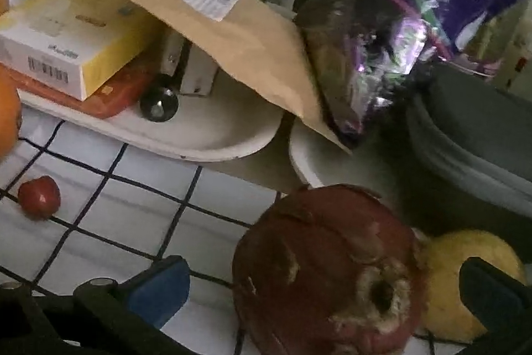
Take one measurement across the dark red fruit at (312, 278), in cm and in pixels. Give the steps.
Physical span ~ 6.9 cm
Edge pixels: (232, 278), (425, 278)
Apparent span = 425 - 232 = 193 px
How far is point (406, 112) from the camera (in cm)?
25.4
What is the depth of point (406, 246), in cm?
14.3
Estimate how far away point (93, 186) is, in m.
0.20
